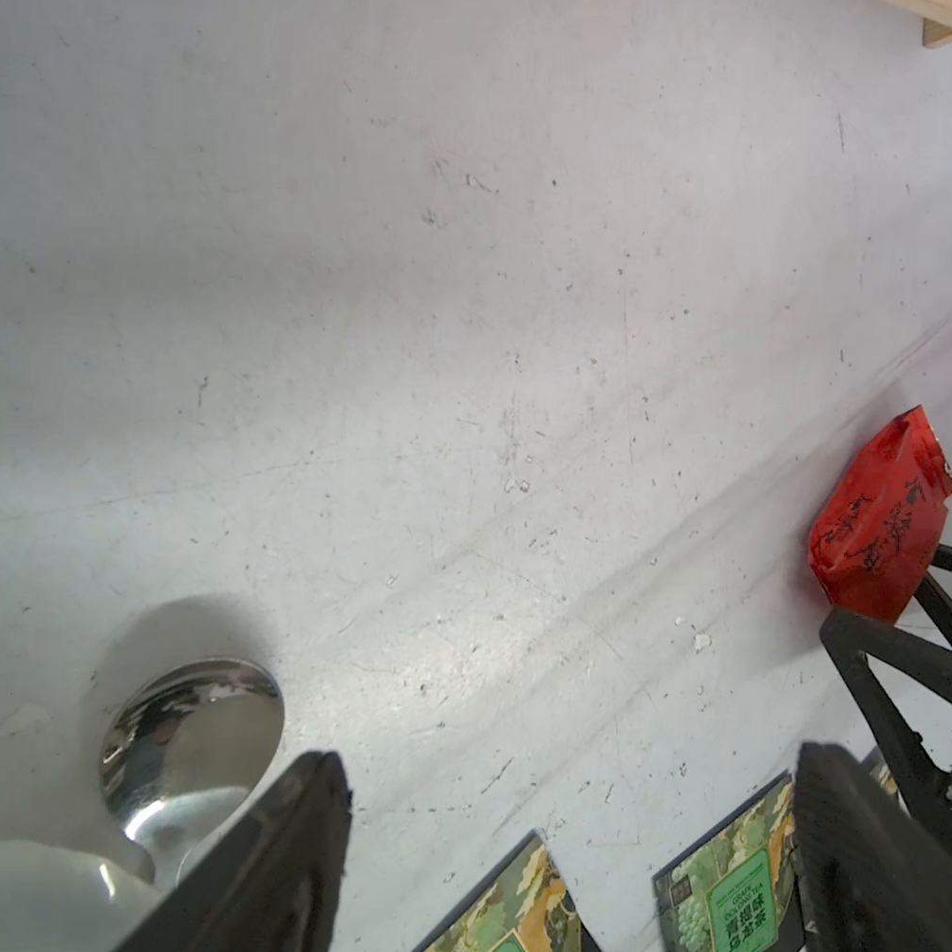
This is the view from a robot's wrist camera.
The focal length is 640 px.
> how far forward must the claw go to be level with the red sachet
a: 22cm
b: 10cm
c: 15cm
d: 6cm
c: 15cm
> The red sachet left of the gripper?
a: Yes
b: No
b: No
